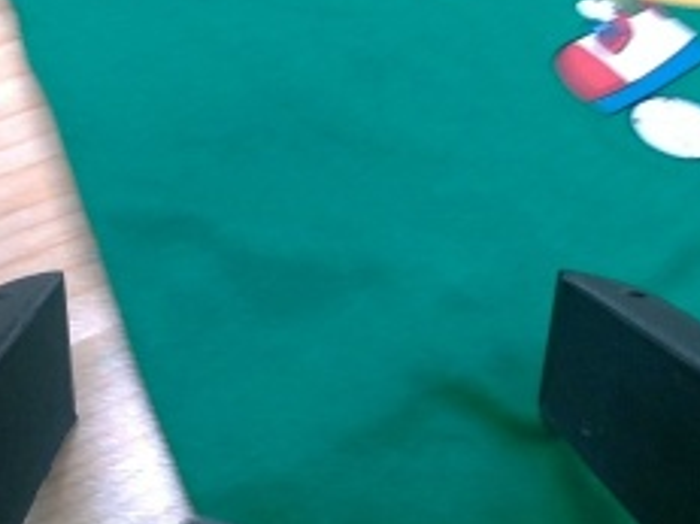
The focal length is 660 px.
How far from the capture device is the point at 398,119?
13.8cm

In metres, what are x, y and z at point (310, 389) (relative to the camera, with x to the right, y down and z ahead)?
(-0.007, 0.021, 0.106)

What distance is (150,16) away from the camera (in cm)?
14.0

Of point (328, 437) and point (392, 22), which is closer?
point (328, 437)

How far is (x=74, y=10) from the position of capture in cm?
13.7

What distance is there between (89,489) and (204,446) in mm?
18

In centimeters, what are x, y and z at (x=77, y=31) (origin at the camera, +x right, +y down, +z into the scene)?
(-5.8, -5.0, 13.4)

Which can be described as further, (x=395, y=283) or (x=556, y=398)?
(x=395, y=283)

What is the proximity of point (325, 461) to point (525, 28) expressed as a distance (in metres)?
0.110

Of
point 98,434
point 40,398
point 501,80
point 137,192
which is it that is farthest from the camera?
point 501,80

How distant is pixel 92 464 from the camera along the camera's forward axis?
3.70 inches

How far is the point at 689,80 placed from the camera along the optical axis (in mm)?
158

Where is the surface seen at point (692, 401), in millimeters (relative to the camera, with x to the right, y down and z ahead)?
(34, 14, 73)

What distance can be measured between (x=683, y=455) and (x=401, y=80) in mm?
94

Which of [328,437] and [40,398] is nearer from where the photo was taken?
[40,398]

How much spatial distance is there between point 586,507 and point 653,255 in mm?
56

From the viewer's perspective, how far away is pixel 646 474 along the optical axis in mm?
79

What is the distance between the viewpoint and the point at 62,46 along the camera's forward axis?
132 mm

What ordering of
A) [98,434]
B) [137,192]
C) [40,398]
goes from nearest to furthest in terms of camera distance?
1. [40,398]
2. [98,434]
3. [137,192]

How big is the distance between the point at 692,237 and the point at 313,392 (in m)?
0.079

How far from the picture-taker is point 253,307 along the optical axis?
11.1cm

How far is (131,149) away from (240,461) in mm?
63

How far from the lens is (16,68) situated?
129 millimetres
